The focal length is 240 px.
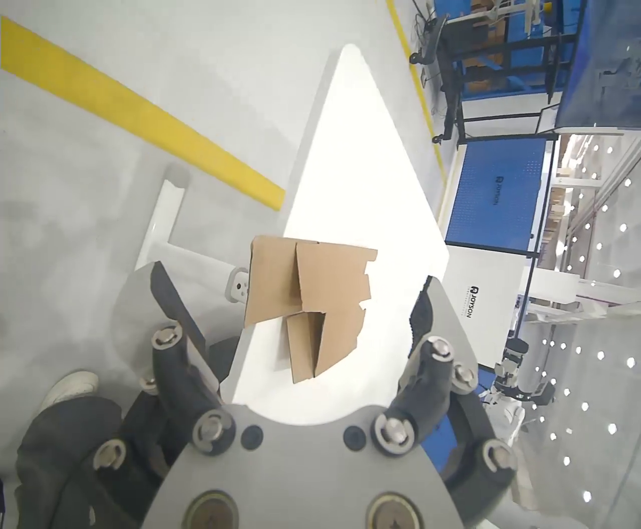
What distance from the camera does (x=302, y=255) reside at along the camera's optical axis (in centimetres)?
23.2

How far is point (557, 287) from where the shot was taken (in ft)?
13.637

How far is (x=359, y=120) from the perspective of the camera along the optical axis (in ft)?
0.890

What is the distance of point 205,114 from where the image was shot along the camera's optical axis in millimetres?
713

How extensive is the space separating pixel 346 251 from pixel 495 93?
3596mm

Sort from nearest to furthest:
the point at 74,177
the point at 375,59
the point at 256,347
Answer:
the point at 256,347, the point at 74,177, the point at 375,59

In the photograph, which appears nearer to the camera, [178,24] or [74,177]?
[74,177]

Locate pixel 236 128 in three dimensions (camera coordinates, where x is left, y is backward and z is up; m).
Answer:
(0.238, -0.798, 0.475)

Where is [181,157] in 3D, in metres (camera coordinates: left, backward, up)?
(0.365, -0.683, 0.325)

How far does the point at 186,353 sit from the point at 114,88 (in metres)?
0.774

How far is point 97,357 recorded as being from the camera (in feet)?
1.988

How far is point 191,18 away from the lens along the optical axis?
2.040 ft

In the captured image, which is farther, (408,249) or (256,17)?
(256,17)

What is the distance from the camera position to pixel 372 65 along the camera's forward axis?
54.41 inches

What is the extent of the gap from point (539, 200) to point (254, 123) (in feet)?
11.585

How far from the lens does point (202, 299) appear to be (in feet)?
2.660

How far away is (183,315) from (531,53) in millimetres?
3154

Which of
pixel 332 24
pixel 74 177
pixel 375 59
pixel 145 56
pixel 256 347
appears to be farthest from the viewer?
pixel 375 59

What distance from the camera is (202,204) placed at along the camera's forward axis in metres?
0.757

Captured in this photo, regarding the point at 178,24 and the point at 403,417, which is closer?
the point at 403,417

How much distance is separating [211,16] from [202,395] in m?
1.024

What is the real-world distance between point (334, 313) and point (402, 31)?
7.407ft

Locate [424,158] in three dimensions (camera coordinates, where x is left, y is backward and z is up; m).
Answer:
(-1.193, -2.378, 1.119)
